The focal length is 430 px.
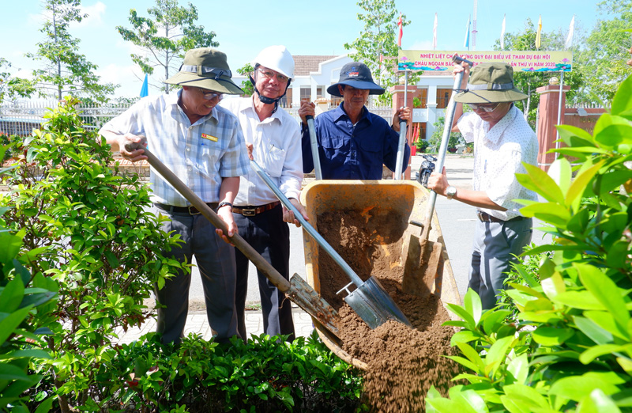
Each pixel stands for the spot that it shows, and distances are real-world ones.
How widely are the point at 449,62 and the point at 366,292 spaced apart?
1659 cm

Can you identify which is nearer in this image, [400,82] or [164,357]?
[164,357]

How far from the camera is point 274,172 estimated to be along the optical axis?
10.7ft

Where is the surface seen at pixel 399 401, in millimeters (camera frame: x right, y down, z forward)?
(368, 860, 1913)

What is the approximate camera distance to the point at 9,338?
1.02 meters

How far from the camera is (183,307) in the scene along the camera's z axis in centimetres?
273

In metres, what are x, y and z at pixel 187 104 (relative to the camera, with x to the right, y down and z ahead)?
(-0.82, -0.65, 2.75)

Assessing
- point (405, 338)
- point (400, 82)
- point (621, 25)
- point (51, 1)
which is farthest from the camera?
point (621, 25)

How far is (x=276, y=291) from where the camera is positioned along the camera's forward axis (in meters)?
3.21

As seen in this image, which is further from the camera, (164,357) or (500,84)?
(500,84)

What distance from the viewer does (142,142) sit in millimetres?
2385

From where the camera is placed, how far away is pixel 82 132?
81.1 inches

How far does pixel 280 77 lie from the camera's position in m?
3.13

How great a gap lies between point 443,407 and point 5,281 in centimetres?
98

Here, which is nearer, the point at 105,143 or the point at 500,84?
the point at 105,143

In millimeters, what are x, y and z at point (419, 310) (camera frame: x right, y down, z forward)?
(637, 637, 2654)

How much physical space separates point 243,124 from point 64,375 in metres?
2.08

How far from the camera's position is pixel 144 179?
33.9 feet

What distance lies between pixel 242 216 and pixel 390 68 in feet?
50.7

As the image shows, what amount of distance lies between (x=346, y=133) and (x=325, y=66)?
108 ft

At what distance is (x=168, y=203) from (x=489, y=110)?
6.95 ft

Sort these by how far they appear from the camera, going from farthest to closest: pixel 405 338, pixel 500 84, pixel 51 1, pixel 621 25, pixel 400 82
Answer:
pixel 621 25 → pixel 400 82 → pixel 51 1 → pixel 500 84 → pixel 405 338

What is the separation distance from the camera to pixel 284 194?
3.11 metres
